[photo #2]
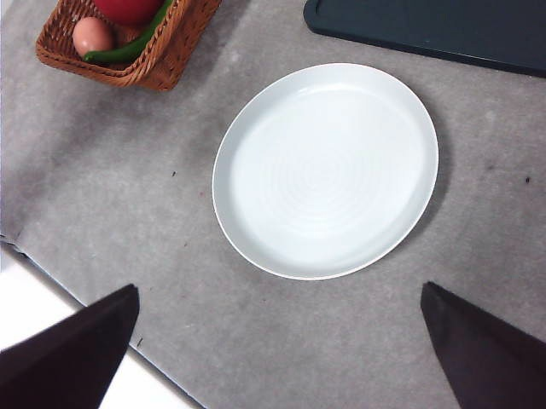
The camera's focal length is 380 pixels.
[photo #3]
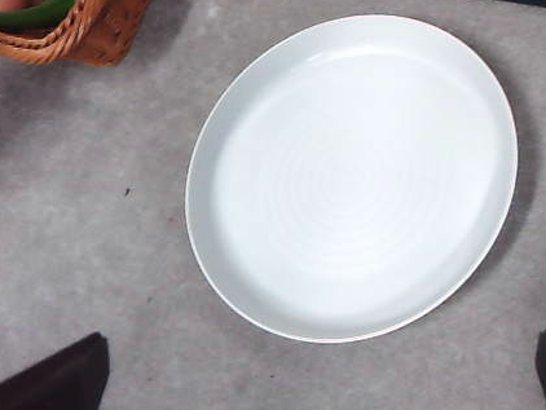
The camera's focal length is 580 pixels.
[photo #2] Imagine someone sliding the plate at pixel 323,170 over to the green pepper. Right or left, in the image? left
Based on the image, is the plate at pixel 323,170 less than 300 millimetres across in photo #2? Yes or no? yes
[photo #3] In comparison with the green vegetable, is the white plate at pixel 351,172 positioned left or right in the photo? right
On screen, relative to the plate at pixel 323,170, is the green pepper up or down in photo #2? up
